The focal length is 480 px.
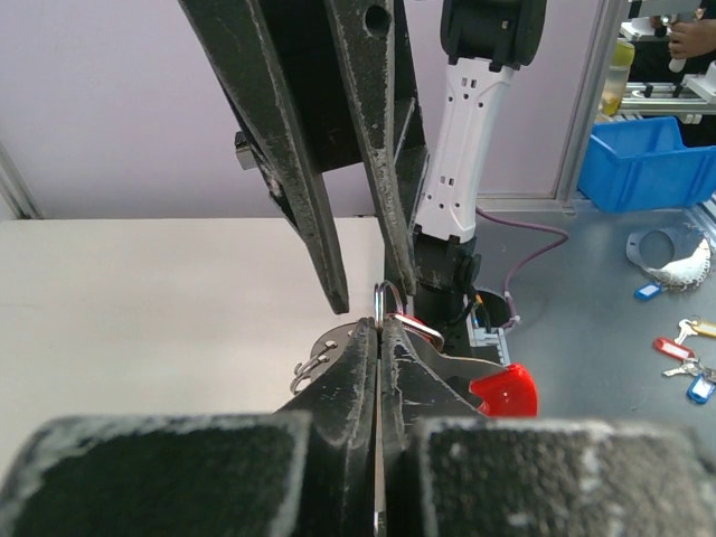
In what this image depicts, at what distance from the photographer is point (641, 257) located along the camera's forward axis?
2.407ft

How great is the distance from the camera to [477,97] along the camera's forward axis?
1.605 ft

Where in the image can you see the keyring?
[386,302]

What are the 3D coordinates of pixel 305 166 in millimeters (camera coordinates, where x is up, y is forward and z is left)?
(31, 146, 15)

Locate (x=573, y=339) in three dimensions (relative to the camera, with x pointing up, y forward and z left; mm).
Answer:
(-94, 620, -286)

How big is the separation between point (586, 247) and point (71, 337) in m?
0.78

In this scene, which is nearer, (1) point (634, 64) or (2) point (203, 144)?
(2) point (203, 144)

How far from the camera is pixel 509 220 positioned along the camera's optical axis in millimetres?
824

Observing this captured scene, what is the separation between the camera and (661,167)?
2.517ft

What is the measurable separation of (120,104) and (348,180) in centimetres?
39.9

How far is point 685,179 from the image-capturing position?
79.3 cm

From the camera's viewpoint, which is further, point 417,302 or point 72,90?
point 72,90

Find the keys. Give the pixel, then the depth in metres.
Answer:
(508,392), 0.168 metres

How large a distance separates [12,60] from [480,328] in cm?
82.8

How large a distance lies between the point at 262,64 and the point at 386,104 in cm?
3.8

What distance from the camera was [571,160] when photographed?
2.697 ft

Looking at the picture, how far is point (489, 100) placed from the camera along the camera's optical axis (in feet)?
1.60

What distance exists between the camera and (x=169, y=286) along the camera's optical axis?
0.75m

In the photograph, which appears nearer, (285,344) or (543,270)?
(285,344)
